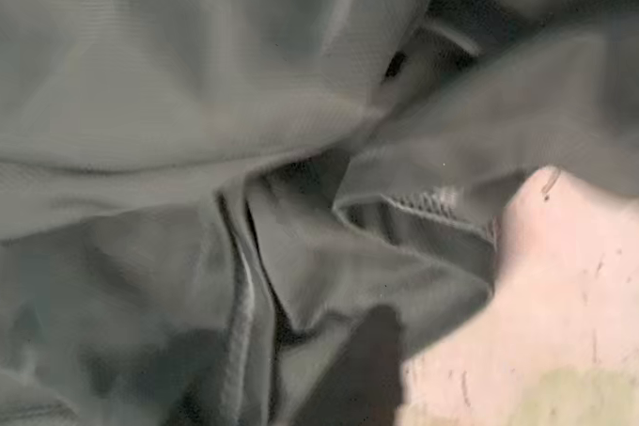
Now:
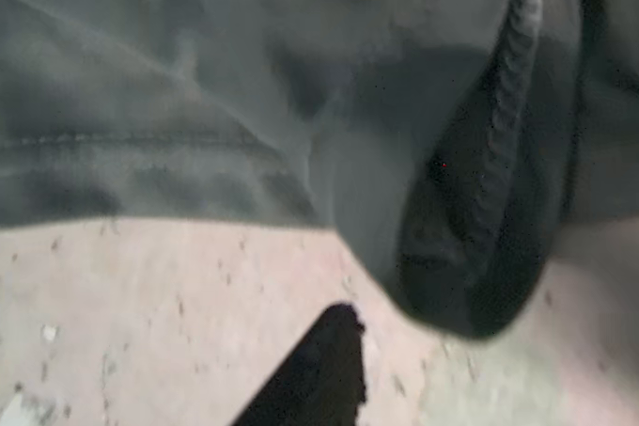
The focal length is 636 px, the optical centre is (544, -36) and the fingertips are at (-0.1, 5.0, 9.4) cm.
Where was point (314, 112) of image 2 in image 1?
[106, 391]
